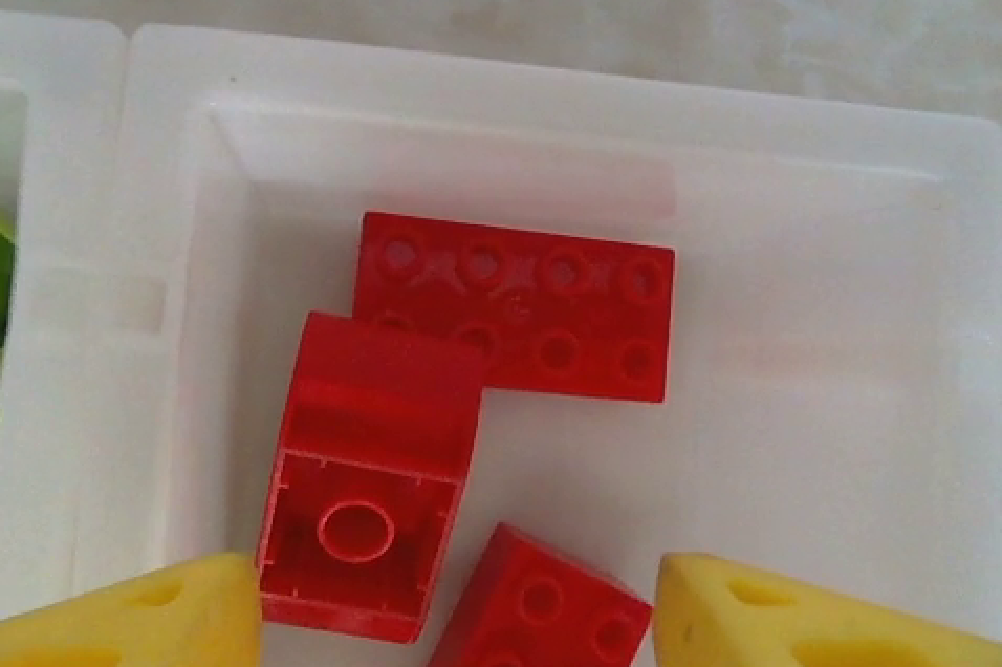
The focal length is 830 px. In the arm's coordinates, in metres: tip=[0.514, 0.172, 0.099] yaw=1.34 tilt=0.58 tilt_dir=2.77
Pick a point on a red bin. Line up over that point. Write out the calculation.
Red bin: pixel (579, 118)
Spot straight below the gripper: (433, 536)
Error right in the image ≈ 0.016 m
Error up in the image ≈ 0.058 m
Image right, in the arm's axes = (cos(yaw), sin(yaw)) = (cos(1.34), sin(1.34)) = (0.229, 0.973)
Image up, in the arm's axes = (-sin(yaw), cos(yaw)) = (-0.973, 0.229)
Move = error right * image right + error up * image up = 0.016 * (0.229, 0.973) + 0.058 * (-0.973, 0.229) = (-0.053, 0.029) m
Target = tip + move = (0.514, 0.172) + (-0.053, 0.029) = (0.461, 0.201) m
Distance to move = sqrt((-0.053)^2 + 0.029^2) = 0.060 m
Lined up before the move (within 0.02 m)? 0.060 >= 0.02, so no
